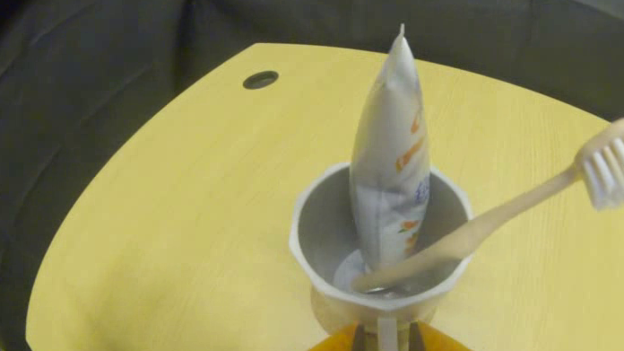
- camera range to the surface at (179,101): 40.3cm.
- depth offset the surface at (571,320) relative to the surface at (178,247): -11.6cm.
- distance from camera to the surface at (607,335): 9.8cm.
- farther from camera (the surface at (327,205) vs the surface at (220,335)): The surface at (220,335).
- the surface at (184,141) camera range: 33.3cm.
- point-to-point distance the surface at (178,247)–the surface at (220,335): 9.7cm.
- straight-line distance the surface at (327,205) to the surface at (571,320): 21.0cm.
